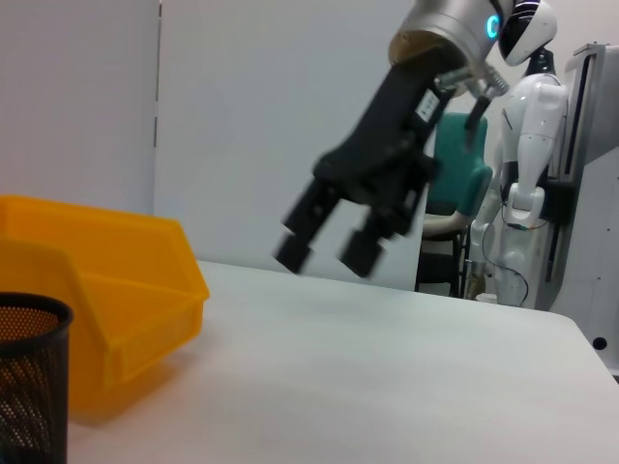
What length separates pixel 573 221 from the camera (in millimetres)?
1839

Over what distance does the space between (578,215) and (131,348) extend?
1.73 meters

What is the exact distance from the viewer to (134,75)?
0.77 meters

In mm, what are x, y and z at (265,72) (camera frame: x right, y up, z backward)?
(-50, 217, -792)

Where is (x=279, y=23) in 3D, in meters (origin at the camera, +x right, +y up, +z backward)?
(-0.031, 0.276, -0.775)

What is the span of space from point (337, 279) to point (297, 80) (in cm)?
27.8

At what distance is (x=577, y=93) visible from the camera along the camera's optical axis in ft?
6.05

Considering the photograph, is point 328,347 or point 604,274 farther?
point 604,274

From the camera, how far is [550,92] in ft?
5.71

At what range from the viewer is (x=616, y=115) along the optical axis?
1761mm

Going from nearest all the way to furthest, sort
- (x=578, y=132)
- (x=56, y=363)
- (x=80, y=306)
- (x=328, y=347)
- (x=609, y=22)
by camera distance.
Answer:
(x=56, y=363), (x=80, y=306), (x=328, y=347), (x=578, y=132), (x=609, y=22)

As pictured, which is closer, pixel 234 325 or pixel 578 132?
pixel 234 325

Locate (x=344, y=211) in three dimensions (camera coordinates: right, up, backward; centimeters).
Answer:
(5.8, 3.2, -80.7)

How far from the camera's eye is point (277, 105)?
798 mm

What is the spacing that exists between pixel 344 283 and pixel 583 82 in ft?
4.65

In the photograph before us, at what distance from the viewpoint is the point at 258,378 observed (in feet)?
1.62

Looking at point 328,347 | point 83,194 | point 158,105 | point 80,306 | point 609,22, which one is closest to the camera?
point 80,306

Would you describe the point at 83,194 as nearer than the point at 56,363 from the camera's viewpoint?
No

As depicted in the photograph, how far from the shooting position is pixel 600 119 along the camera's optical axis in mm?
1771

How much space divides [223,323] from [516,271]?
142.4 cm

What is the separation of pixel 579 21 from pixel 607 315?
3.775 feet

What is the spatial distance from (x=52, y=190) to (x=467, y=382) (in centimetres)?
46.3

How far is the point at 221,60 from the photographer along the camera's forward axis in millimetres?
800
